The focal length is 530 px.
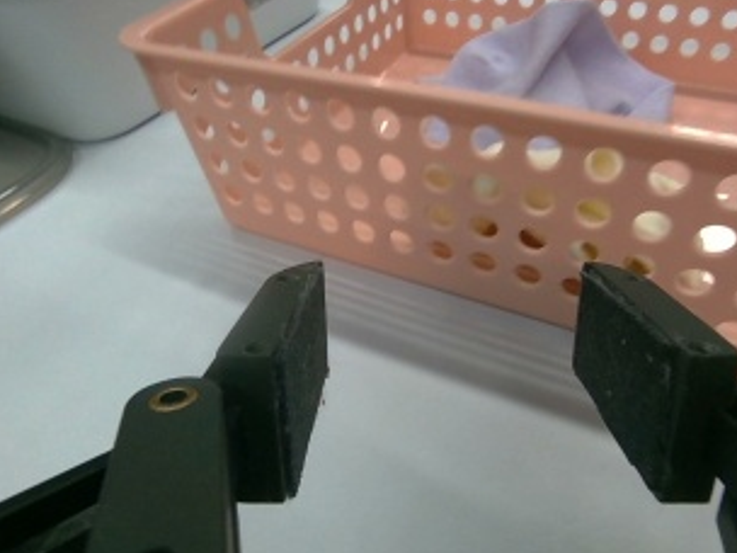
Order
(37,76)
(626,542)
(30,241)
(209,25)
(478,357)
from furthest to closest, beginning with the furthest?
(37,76), (30,241), (209,25), (478,357), (626,542)

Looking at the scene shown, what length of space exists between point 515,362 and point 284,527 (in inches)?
3.29

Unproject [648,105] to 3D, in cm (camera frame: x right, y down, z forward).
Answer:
(13.4, -8.2, 24.1)

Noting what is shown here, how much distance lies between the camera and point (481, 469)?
0.475 ft

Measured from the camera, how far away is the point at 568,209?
13.8cm

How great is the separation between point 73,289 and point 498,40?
0.218m

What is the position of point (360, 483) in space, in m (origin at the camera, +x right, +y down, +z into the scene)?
(-0.002, 0.058, 0.147)

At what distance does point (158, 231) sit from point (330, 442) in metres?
0.134

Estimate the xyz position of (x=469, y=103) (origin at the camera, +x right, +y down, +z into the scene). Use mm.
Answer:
(25, -43, 128)

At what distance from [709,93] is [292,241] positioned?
0.233 metres

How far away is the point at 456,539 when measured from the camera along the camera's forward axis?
13.3 centimetres

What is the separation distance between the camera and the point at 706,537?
124 millimetres

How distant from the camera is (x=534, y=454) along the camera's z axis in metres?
0.145

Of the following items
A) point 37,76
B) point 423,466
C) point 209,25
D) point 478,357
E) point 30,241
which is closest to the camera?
point 423,466

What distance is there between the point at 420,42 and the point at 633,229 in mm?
247

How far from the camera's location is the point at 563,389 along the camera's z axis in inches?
6.21

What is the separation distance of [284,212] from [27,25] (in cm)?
15.7

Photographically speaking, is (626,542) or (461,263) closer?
(626,542)

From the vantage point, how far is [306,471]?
0.152 meters

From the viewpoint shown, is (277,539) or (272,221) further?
(272,221)

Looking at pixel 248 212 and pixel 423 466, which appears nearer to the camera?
pixel 423 466

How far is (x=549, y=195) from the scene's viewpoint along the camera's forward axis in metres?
0.140

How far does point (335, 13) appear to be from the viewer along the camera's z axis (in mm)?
271
